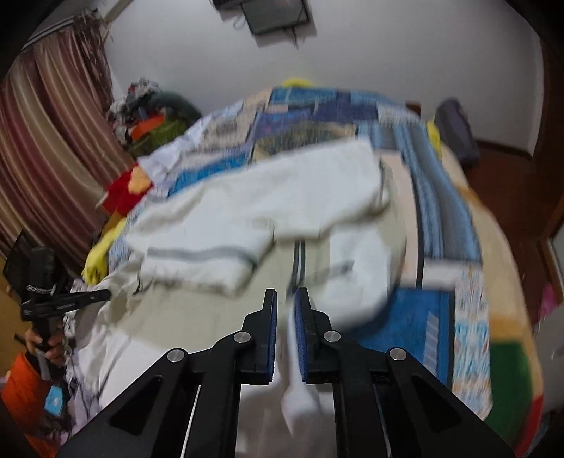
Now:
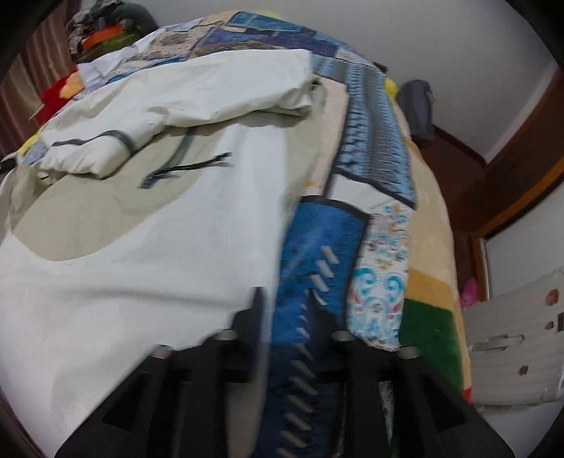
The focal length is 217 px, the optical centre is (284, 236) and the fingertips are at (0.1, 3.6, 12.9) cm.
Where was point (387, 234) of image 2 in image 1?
[468, 292]
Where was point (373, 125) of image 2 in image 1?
[437, 196]
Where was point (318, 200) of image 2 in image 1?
[416, 287]
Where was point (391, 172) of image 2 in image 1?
[461, 242]
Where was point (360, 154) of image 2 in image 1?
[435, 234]
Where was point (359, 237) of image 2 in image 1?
[450, 304]
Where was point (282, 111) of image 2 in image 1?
[373, 212]
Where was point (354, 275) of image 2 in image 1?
[454, 332]
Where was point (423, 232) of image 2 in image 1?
[492, 279]
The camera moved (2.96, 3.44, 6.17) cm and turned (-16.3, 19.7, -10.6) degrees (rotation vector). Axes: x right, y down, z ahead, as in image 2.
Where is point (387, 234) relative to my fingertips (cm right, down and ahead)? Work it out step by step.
Match in image 1: (468, 292)
Lens distortion: too large to triangulate
Depth ≈ 15.7 cm
Right of the camera ≈ 8.1 cm
Down from the camera ≈ -0.2 cm
Offset = (right, down, depth) - fingertips = (8.1, -0.2, 15.7) - (0.1, 3.6, 12.9) = (8.0, -3.8, 2.8) cm
Between the fingers? no
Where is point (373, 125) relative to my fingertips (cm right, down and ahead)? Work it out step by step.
Match in image 1: (437, 196)
Lens distortion: too large to triangulate
Depth ≈ 22.6 cm
Right of the camera ≈ 11.0 cm
Down from the camera ≈ -13.8 cm
Offset = (right, down, depth) - fingertips = (11.0, -13.8, 22.6) - (0.1, 3.6, 12.9) = (10.9, -17.4, 9.7) cm
Between the fingers? no
